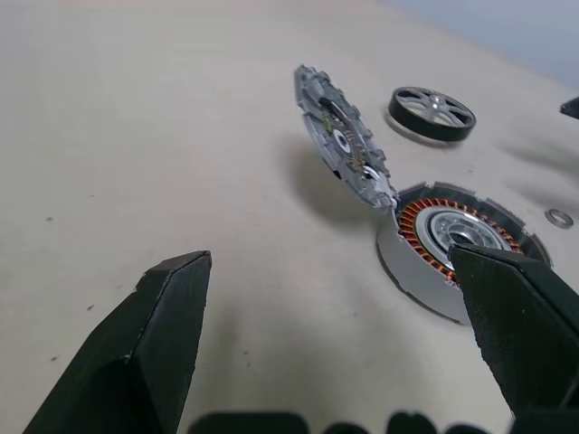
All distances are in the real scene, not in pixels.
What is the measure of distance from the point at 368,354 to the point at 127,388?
121 mm

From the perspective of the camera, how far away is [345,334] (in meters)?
0.164

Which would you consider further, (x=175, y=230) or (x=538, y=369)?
(x=175, y=230)

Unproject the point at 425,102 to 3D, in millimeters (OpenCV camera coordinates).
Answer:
(125, -108, 326)

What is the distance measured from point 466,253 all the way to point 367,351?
0.083 metres

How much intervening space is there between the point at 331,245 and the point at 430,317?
6.3 cm

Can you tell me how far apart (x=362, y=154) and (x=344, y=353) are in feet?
0.342

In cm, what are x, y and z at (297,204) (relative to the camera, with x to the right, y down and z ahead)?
(0.5, -0.9, 22.0)

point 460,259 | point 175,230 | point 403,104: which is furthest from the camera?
point 403,104

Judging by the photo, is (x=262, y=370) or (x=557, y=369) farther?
(x=262, y=370)

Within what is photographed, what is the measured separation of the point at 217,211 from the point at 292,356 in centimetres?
9.2

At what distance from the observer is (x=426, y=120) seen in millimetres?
295

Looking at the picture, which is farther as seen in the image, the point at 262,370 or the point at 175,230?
the point at 175,230

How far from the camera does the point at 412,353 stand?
0.536 feet

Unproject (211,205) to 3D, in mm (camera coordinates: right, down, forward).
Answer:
(-45, -8, 206)

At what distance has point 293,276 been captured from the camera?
0.182 metres

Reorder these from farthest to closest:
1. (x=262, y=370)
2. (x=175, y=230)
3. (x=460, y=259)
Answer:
(x=175, y=230) > (x=262, y=370) > (x=460, y=259)

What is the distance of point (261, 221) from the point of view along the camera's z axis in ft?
0.672

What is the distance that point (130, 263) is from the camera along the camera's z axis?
6.68 inches

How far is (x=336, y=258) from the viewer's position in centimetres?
19.6

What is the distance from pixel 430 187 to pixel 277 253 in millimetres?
104

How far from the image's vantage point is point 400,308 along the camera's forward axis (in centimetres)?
18.1

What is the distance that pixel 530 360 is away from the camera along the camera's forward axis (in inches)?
2.73
